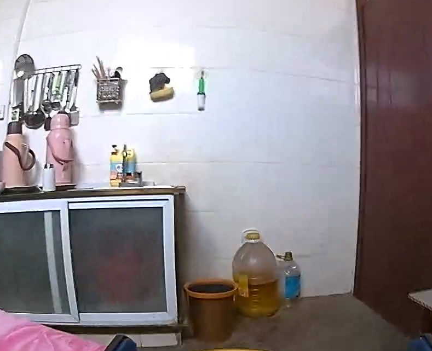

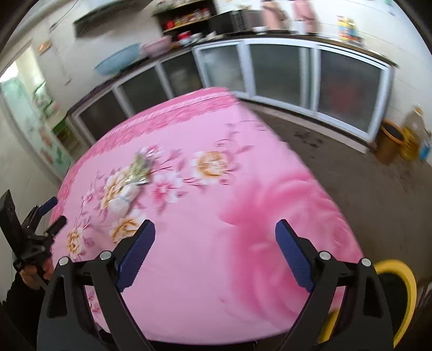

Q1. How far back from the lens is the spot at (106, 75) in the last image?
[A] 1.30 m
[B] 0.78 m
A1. A

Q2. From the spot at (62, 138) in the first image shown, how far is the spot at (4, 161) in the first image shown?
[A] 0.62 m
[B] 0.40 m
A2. B

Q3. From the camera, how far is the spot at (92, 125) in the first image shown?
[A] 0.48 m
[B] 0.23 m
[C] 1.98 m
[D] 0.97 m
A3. C

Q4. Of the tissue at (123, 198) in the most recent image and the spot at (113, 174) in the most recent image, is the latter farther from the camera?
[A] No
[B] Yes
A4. B

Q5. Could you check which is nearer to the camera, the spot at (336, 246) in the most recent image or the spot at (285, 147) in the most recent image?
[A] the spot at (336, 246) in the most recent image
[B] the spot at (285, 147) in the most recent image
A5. A

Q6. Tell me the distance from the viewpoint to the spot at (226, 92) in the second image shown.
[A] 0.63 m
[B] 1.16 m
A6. A

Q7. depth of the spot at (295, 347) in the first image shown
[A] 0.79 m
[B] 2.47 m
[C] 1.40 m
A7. C

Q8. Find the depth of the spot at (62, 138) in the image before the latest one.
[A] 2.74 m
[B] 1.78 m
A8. B

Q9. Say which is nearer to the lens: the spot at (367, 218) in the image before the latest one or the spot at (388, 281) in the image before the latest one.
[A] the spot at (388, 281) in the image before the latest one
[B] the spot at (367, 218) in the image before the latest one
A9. A

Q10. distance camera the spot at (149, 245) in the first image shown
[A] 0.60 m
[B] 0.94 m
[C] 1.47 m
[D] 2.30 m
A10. C

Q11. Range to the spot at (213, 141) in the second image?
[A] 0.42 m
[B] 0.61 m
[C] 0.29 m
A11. A

